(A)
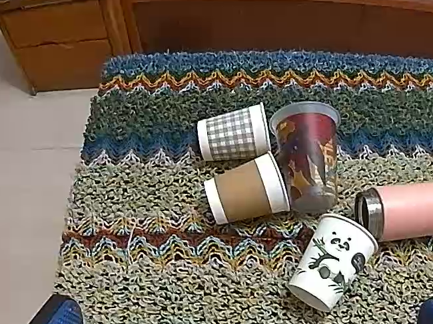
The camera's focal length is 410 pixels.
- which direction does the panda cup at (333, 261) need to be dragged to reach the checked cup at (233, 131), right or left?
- Left
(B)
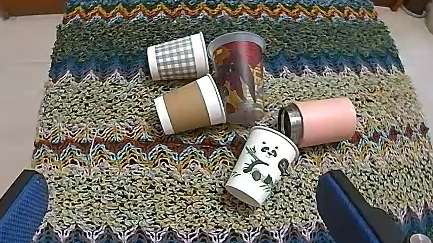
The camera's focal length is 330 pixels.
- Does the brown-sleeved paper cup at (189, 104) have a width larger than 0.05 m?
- Yep
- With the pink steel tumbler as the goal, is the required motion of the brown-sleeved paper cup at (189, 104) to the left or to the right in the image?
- Right
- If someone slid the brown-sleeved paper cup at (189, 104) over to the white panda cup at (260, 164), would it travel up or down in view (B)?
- Down
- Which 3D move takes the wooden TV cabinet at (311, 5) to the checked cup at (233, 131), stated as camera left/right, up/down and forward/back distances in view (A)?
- Left 0.244 m, down 0.558 m, back 0.832 m
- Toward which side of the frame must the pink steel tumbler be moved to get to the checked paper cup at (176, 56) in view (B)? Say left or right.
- Left
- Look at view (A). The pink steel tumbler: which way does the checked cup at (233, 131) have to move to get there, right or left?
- Right
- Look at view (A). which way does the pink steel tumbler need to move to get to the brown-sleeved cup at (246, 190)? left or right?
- Left
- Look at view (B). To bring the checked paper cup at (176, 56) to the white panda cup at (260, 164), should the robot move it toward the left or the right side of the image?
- Right
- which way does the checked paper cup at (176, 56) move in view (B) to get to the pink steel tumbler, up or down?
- Down
